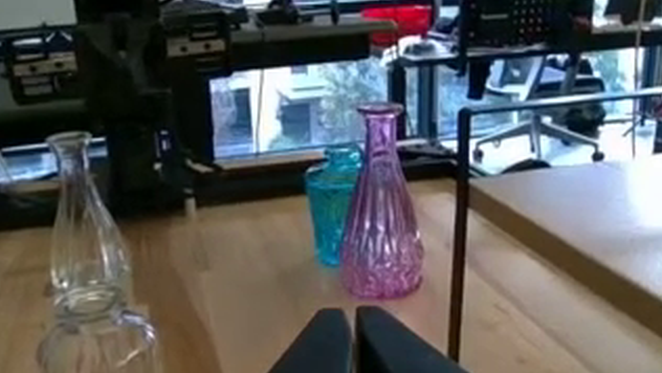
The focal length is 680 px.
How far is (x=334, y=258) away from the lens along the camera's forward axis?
0.591 meters

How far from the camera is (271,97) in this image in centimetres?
339.0

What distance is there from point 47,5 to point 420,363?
123.14 inches

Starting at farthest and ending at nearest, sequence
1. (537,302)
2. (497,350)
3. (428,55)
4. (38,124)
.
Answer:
(428,55), (38,124), (537,302), (497,350)

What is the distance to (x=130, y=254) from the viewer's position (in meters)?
0.630

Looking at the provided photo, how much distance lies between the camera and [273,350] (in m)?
0.461

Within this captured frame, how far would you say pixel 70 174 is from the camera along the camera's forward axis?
530 millimetres

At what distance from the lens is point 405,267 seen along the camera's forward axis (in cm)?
53.1

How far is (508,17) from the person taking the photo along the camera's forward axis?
2480 mm

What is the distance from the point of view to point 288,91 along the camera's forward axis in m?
3.401

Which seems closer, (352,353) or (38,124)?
(352,353)

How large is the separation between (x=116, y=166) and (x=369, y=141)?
333 millimetres

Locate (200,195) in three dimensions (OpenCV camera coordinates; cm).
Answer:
(-14.9, 1.1, 76.3)

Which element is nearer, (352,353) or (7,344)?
(352,353)

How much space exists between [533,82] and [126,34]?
10.481 ft

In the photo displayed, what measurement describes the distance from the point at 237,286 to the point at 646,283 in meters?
0.387

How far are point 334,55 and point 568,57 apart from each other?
1.973 metres

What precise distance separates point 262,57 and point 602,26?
202.1 cm

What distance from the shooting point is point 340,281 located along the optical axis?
564 millimetres

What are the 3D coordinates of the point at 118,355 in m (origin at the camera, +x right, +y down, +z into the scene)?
(-0.102, 0.080, 0.314)

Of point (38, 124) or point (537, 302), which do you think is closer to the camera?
point (537, 302)

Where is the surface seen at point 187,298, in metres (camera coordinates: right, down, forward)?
(-0.117, 0.091, 0.542)

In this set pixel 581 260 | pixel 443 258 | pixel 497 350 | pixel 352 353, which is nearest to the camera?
pixel 352 353
